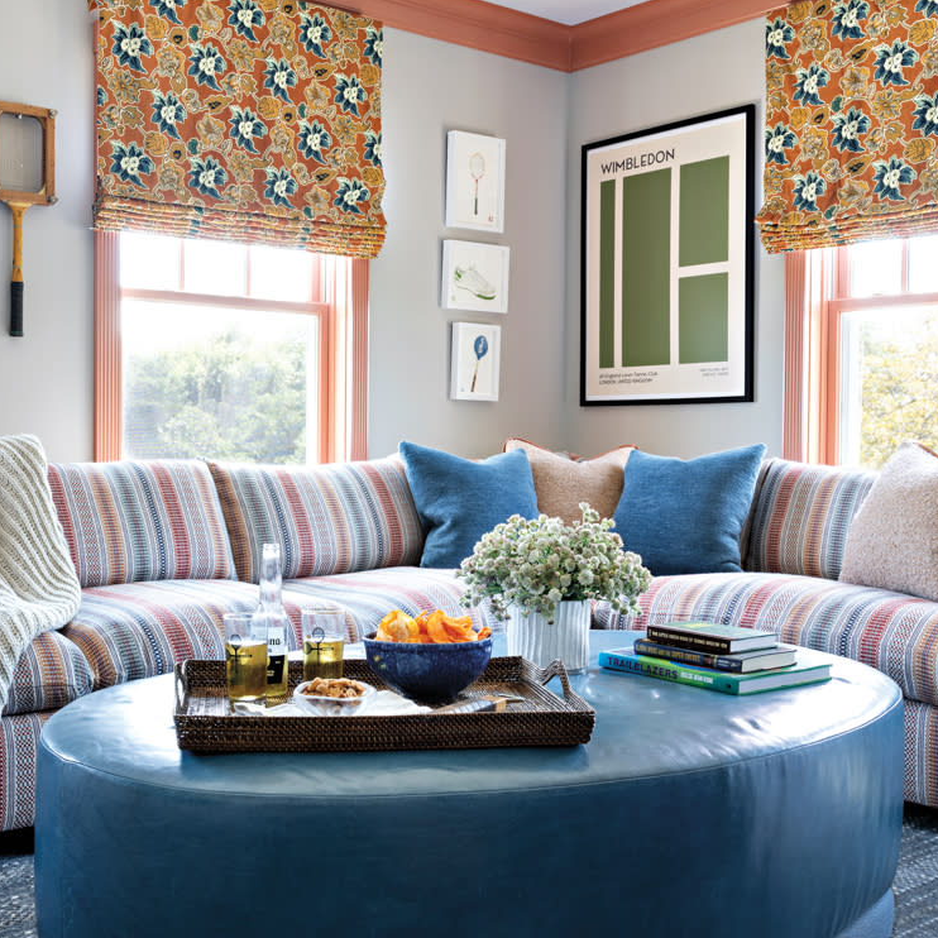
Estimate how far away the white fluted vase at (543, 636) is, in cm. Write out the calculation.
Opposite edges: (506, 635), (589, 635)
True span: about 15.9 cm
Span in pixels = 589 - 506 = 83 px
Focal length: about 1190 px
Depth = focal length * true span / span in pixels = 1190 * 15.9 / 83 = 228.0 cm
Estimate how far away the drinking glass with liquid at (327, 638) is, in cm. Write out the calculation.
Opposite edges: (324, 607), (327, 678)
True span: about 11.7 cm
Span in pixels = sqrt((327 - 324)^2 + (678 - 607)^2) = 71 px
Depth = focal length * true span / span in pixels = 1190 * 11.7 / 71 = 196.1 cm
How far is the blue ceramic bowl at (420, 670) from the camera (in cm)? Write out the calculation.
Opposite edges: (366, 658), (490, 657)
True span: about 19.8 cm
Span in pixels = sqrt((490 - 366)^2 + (658 - 657)^2) = 124 px
Depth = focal length * true span / span in pixels = 1190 * 19.8 / 124 = 190.0 cm
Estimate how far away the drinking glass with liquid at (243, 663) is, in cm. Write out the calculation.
Opposite edges: (245, 614), (245, 700)
True span: about 13.7 cm
Span in pixels = 700 - 614 = 86 px
Depth = focal length * true span / span in pixels = 1190 * 13.7 / 86 = 189.6 cm
